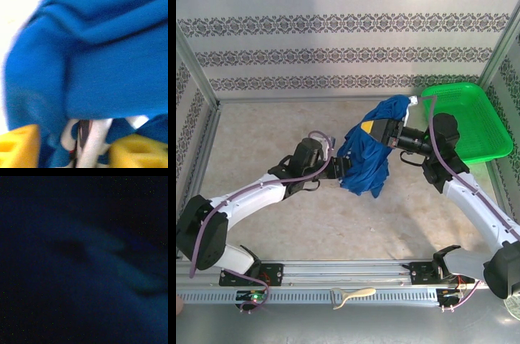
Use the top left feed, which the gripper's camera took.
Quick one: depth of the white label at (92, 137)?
roughly 6.0 cm

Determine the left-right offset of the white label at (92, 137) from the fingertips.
0.9 cm to the right

